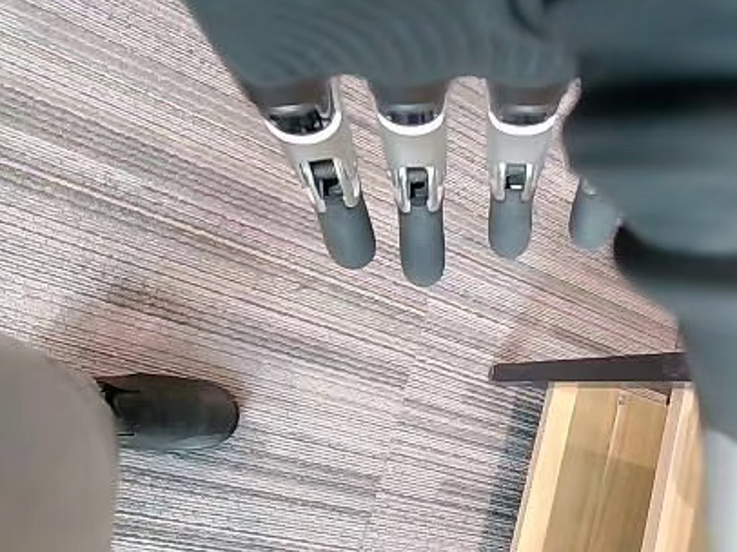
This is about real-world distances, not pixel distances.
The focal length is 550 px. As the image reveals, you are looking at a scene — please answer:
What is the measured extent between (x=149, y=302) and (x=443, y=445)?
32.7cm

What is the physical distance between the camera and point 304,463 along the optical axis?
21.39 inches

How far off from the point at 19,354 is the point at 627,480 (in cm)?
54.4

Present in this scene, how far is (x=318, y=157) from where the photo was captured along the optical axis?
5.59 inches

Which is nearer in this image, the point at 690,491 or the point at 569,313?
the point at 690,491

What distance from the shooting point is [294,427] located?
1.794ft

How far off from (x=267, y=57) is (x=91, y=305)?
0.483m

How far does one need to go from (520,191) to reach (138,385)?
0.401 metres

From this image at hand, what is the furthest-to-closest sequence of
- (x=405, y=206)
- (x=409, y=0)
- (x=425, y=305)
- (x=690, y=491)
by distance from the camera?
(x=425, y=305) > (x=690, y=491) > (x=405, y=206) > (x=409, y=0)

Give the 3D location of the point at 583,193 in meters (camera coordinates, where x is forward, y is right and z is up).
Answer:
(0.133, 0.053, 0.020)

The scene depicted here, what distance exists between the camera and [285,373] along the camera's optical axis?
1.815ft

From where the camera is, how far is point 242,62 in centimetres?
9.6

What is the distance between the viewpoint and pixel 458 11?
0.234 ft

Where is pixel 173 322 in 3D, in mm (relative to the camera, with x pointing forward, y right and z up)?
(532, -176, -45)

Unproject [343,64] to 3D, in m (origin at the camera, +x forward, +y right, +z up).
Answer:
(0.088, -0.003, 0.031)

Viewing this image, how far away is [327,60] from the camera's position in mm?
89

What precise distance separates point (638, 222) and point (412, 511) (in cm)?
57.0

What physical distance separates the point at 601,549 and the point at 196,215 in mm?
517

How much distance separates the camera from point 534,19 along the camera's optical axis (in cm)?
6.4

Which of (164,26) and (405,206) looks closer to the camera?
(405,206)

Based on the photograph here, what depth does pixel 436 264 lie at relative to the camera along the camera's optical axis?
0.556ft

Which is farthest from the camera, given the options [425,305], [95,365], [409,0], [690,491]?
[425,305]

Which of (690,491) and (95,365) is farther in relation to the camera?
(95,365)
